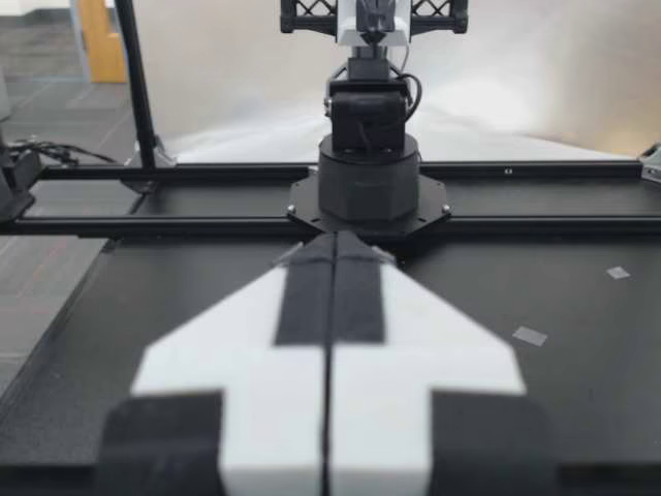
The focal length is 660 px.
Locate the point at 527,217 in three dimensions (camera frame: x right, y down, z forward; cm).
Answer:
(24.7, -5.0, 81.5)

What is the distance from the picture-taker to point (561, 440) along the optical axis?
515mm

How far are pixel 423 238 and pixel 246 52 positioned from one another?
39.2cm

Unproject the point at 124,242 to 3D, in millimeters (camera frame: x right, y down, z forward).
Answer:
(-253, -19, 820)

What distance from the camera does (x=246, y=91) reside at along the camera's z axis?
3.248ft

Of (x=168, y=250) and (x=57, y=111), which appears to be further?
(x=57, y=111)

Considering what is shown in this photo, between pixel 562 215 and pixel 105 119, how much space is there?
3.190m

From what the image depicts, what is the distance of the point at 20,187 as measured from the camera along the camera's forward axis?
898 millimetres

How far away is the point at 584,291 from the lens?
70.0 cm

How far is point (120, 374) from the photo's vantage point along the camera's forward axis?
596 millimetres

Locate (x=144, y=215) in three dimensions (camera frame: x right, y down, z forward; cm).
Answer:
(-23.7, -5.4, 85.0)

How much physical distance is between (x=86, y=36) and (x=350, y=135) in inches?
151.90

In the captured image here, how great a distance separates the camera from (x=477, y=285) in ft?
2.343

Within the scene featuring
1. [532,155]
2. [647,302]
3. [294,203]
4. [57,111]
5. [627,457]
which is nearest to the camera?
[627,457]

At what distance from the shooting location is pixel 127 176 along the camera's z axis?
98.4 centimetres

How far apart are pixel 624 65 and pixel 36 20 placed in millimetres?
5300

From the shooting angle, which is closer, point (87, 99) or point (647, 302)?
point (647, 302)

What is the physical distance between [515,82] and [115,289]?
0.669m

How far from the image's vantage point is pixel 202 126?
3.298 ft

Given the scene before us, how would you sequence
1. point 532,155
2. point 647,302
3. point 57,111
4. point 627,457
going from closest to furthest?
point 627,457
point 647,302
point 532,155
point 57,111

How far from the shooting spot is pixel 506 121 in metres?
1.043

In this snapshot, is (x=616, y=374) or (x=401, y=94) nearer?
(x=616, y=374)

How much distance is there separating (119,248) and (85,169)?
24.5cm
